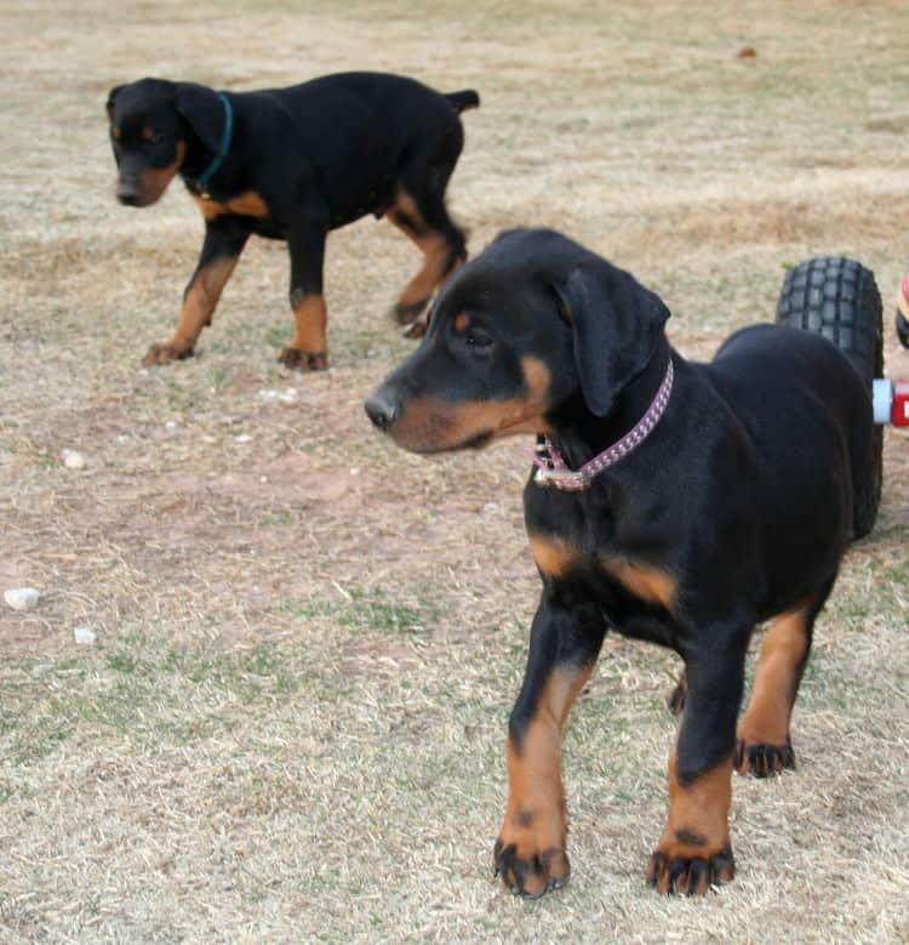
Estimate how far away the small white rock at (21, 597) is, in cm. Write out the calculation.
Edges: (3, 596), (40, 596)
True size ≈ 10.8 cm
Apparent size = 40 - 3 = 37 px
Focal length ≈ 1590 px
Depth = focal length * true size / apparent size = 1590 * 10.8 / 37 = 464.1 cm
